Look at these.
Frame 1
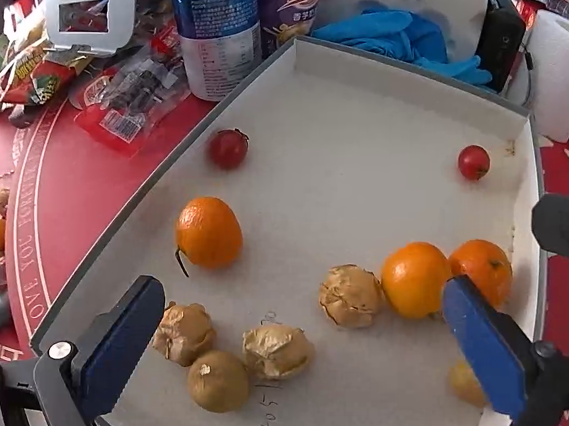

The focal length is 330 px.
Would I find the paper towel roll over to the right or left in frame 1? right
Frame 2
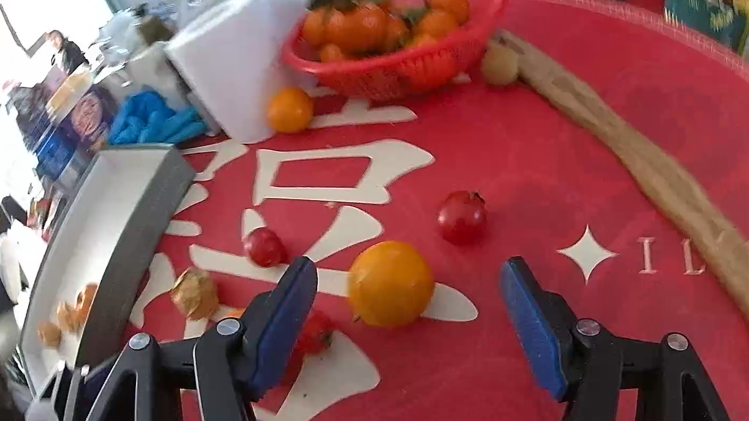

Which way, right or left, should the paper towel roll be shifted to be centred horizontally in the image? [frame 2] right
